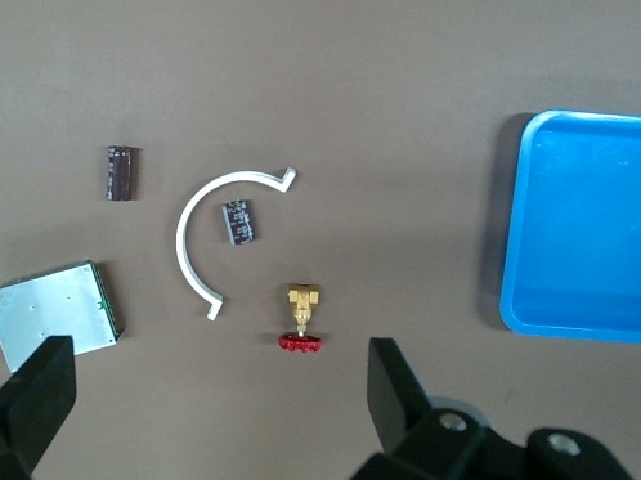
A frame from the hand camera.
<question>Once the photo is flipped top to bottom, which side of the frame holds the dark electrolytic capacitor near [117, 152], right or left?</question>
<answer>left</answer>
<question>If a laser dot intended for the white curved plastic clip near [281, 184] fell on the dark electrolytic capacitor near [117, 152], would the dot be off to the right or left of where it should be?</question>
<answer>left</answer>
